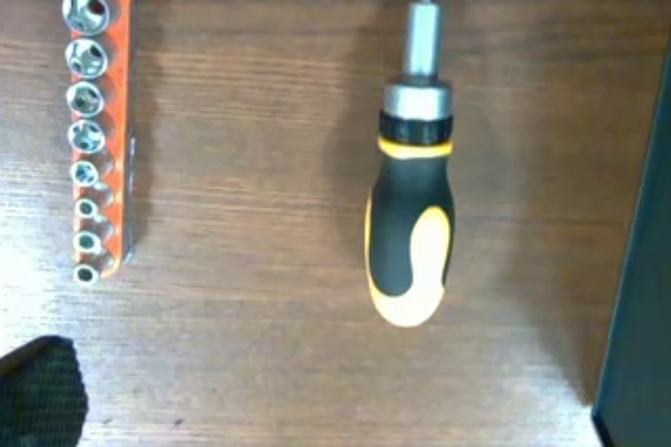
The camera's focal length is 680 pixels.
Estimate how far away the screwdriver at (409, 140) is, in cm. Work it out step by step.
Physical size ~ 10.7 cm
Opposite edges: (409, 5), (409, 326)
Size in pixels = 326 - 5 = 321 px
Distance = focal length * physical size / size in pixels = 680 * 10.7 / 321 = 22.7 cm
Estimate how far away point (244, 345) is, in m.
0.27
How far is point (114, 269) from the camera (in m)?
0.24
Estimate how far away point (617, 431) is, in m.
0.26
